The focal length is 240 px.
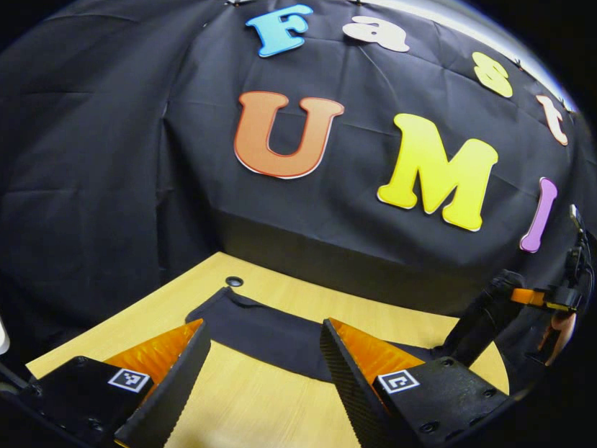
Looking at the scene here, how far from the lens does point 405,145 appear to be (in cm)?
55.0

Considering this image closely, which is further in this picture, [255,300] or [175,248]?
[175,248]

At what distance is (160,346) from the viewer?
9.0 cm

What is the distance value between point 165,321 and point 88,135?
62.1 centimetres

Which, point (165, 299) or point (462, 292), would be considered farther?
point (462, 292)

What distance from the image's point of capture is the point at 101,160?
470 millimetres

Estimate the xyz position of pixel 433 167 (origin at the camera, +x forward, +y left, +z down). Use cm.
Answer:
(54.2, -37.5, -17.8)

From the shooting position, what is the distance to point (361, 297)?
706mm

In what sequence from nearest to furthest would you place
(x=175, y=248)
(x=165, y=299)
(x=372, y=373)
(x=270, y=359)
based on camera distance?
(x=372, y=373) → (x=270, y=359) → (x=165, y=299) → (x=175, y=248)

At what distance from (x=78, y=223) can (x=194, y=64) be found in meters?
0.726

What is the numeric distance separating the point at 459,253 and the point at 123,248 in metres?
1.084

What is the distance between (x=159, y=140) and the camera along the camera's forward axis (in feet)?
2.112

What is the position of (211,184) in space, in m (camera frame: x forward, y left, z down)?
(0.703, 0.281, -0.148)

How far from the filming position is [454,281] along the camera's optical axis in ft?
1.942

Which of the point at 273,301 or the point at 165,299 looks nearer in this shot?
the point at 165,299

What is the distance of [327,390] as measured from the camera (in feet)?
1.059

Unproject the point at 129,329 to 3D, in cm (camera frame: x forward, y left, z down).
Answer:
(33.6, 34.4, 25.0)

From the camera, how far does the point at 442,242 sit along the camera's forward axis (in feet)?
1.884

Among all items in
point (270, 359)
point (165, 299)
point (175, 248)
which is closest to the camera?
point (270, 359)

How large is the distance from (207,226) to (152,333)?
0.487 metres

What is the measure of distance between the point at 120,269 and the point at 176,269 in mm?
236

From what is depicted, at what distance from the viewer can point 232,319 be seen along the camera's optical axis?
0.465 m

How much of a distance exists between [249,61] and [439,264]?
3.185 ft
